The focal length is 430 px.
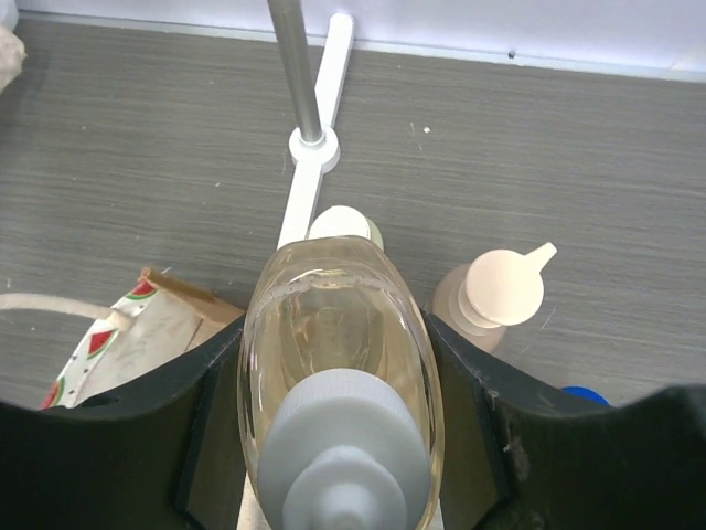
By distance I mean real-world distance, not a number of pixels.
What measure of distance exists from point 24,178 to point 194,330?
304 mm

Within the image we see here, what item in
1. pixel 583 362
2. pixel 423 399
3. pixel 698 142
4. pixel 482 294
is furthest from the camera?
pixel 698 142

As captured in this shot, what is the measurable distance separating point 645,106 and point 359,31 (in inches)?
14.26

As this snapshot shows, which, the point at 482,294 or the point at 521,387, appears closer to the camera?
the point at 521,387

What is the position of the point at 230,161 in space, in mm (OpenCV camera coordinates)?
(-143, -132, 527)

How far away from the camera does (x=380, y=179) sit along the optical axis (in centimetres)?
51.0

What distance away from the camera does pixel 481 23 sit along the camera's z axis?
517 mm

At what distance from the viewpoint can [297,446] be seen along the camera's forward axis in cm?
7.9

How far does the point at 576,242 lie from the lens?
1.563 ft

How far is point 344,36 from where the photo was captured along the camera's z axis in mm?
536

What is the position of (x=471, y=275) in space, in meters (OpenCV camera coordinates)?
(0.077, 0.003, 0.268)

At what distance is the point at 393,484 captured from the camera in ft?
0.243

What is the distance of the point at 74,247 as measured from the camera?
512 millimetres

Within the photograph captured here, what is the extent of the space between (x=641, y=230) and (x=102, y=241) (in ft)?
2.029

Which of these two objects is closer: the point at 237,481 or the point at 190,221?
the point at 237,481

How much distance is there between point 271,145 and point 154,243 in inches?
7.16

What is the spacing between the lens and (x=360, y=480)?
0.237 feet

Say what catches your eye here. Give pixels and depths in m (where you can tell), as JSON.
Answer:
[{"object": "olive-green bottle", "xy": [344, 223], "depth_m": 0.333}, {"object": "small amber bottle", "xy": [340, 364]}, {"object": "white cap", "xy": [342, 447], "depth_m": 0.077}]
